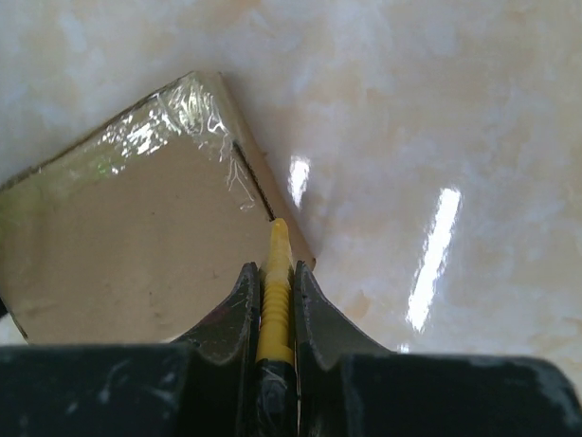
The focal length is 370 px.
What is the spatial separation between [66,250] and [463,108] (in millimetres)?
255

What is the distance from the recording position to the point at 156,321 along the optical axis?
0.239 metres

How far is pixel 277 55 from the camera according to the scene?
0.222 metres

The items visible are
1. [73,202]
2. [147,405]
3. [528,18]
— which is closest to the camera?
[147,405]

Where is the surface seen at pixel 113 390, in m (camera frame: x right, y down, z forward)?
(-0.015, 0.015, 0.032)

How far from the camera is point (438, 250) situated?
0.754 ft

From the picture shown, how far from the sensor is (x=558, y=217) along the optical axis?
0.705 feet

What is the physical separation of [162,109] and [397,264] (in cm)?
16.8

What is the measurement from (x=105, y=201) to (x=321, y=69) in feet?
0.495

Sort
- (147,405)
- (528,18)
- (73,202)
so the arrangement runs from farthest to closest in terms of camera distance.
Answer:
1. (73,202)
2. (528,18)
3. (147,405)

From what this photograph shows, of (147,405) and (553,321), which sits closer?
(147,405)

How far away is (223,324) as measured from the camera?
0.088 m

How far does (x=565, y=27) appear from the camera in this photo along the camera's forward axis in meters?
0.196

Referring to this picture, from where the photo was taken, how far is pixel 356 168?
228 mm

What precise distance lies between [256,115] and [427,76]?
10.3 cm

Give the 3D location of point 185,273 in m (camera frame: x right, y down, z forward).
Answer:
(-0.065, 0.034, 0.229)

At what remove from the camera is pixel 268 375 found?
8.6 centimetres

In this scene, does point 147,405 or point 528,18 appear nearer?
point 147,405

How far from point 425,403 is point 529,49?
0.233 m

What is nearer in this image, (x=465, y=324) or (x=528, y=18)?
(x=528, y=18)

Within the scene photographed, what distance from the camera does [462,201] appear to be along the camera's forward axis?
0.222 m

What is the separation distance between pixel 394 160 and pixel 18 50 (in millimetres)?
259

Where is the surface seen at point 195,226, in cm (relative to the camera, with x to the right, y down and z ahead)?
(-5.7, 0.4, 22.1)
